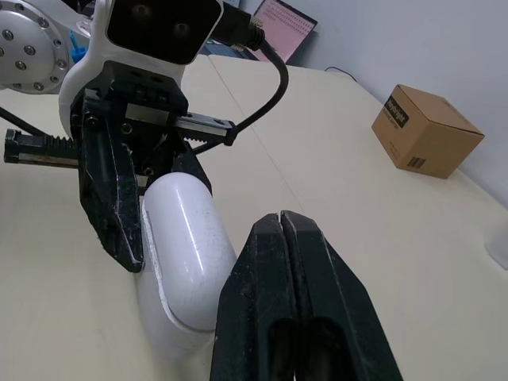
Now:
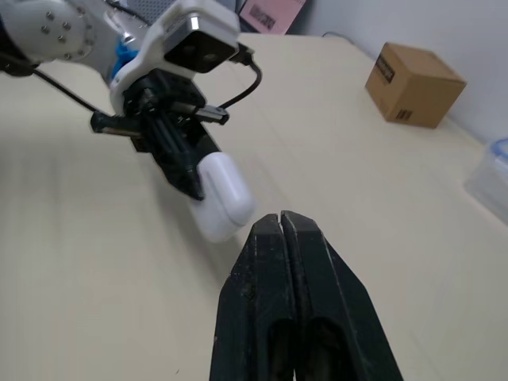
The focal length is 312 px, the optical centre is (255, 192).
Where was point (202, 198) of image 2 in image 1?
moved
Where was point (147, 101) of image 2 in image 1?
moved
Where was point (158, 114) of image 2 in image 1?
moved
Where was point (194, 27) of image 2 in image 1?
moved
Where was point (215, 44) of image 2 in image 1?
moved
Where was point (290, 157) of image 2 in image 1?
[297, 208]
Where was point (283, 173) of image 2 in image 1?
hidden
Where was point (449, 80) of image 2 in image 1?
[467, 131]
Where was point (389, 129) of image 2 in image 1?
[401, 178]
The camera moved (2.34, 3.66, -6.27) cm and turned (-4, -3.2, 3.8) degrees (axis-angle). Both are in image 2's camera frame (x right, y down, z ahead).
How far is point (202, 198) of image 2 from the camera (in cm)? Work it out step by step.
Match in image 1: it moved, so can't triangulate
Depth ≈ 21.1 cm
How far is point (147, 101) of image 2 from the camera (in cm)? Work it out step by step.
Match in image 1: it moved, so can't triangulate
Depth ≈ 22.7 cm
